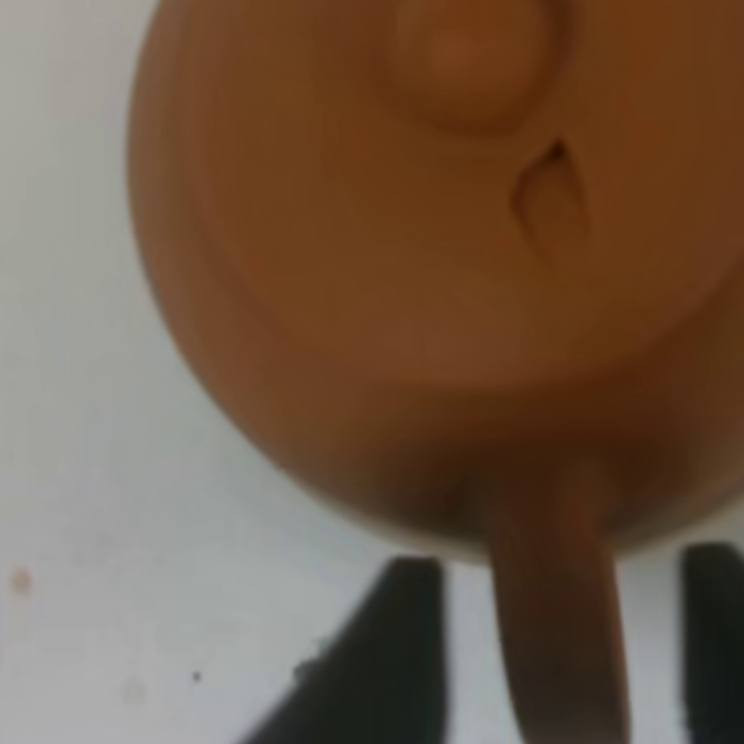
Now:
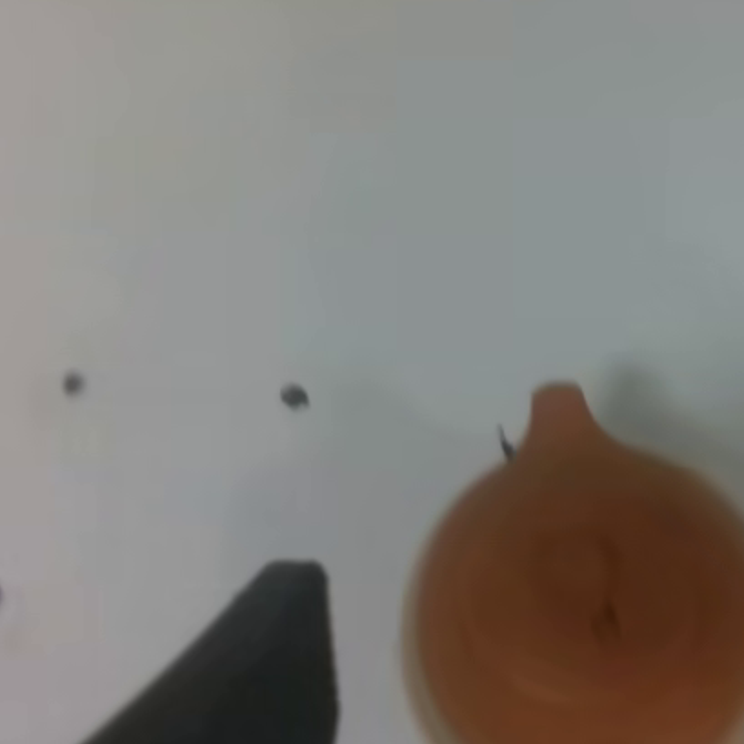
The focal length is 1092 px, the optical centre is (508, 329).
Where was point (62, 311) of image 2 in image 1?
out of view
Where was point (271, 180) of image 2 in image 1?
out of view
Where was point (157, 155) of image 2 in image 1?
out of view
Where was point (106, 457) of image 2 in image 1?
out of view
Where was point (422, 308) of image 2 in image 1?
out of view
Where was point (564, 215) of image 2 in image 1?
out of view
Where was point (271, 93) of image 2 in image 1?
out of view
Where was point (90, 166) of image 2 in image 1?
out of view
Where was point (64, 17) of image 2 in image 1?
out of view
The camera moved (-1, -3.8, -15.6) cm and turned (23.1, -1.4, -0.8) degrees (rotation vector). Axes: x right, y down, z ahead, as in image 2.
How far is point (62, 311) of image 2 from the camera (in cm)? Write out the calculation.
Same point in image 1: out of view, so can't triangulate
Depth by eye ≈ 38.7 cm
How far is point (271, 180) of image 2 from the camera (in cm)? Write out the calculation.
Same point in image 1: out of view, so can't triangulate
Depth by eye ≈ 40.3 cm
